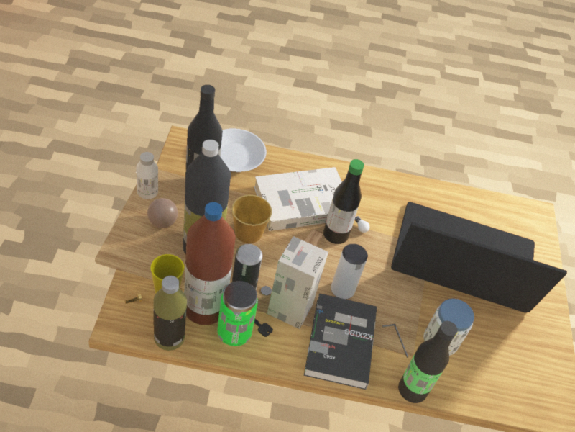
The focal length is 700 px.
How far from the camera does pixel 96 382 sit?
6.904ft

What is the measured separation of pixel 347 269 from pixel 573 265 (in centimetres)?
156.8

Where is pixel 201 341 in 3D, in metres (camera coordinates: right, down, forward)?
(-0.171, 0.250, 1.402)

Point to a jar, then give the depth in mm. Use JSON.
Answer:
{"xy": [237, 313], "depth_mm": 1314}

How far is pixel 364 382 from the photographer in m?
1.363

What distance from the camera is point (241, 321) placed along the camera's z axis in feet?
4.367

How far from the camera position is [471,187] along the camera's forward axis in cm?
179.3

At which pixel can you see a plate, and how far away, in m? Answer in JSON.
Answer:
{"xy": [241, 150], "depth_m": 1.760}

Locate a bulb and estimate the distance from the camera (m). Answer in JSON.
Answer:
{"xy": [362, 225], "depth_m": 1.627}

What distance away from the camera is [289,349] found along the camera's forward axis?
4.653 feet

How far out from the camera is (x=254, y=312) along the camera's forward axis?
1339mm

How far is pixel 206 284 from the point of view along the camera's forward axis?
131.6 cm

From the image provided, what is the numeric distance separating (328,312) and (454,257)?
28.5cm

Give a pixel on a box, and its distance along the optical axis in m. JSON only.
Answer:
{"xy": [296, 281], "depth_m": 1.344}

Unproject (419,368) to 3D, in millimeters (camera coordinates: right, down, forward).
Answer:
(243, 280, 1295)

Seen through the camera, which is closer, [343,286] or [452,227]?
[343,286]

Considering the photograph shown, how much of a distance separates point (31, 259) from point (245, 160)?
1.011m

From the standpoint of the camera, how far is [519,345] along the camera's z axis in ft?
4.928

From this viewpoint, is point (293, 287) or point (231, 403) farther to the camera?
point (231, 403)

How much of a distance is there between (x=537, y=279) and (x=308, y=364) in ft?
1.630
